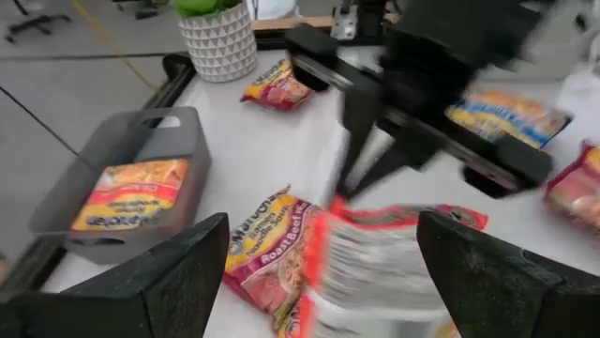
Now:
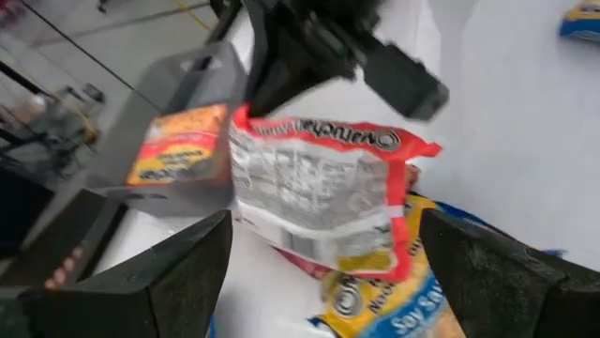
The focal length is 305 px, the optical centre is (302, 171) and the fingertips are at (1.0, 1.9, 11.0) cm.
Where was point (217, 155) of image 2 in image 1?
[176, 205]
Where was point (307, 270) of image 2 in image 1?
[260, 307]
